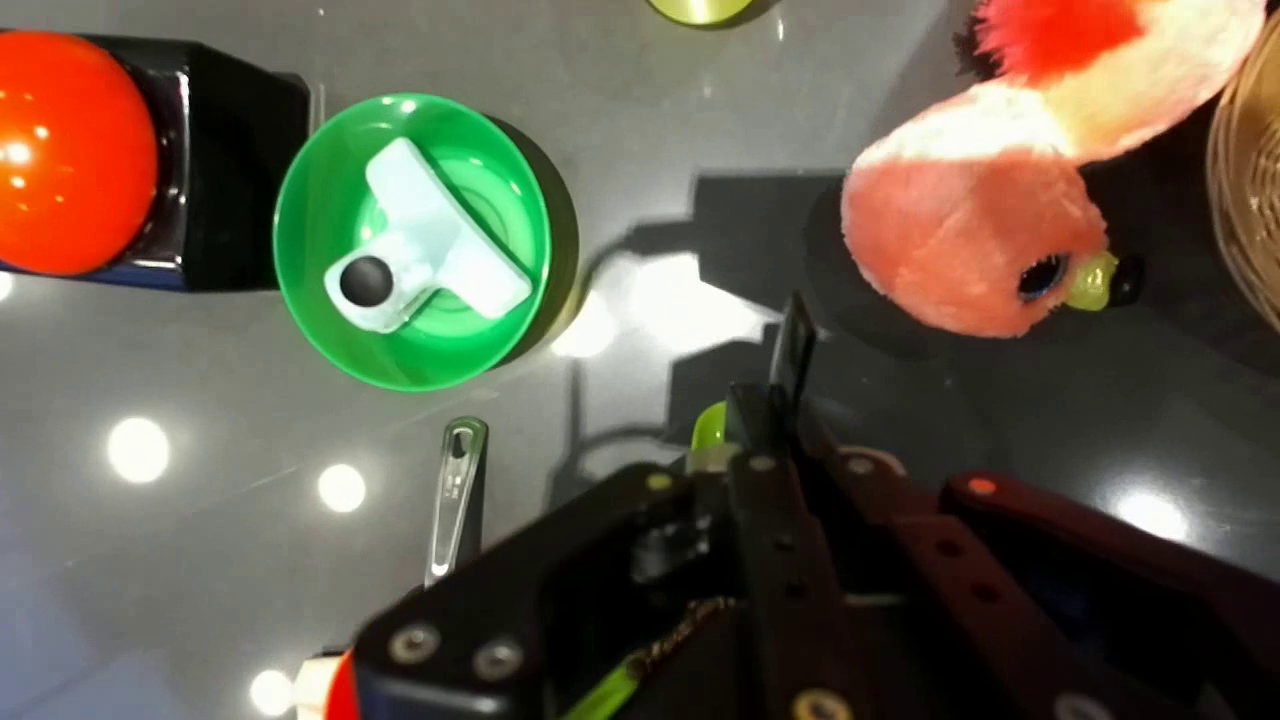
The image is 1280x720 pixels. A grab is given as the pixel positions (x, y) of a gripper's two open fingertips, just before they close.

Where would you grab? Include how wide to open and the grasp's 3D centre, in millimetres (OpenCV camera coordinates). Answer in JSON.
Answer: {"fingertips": [[422, 477], [500, 489]], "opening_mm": 40, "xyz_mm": [-87, 60, 356]}

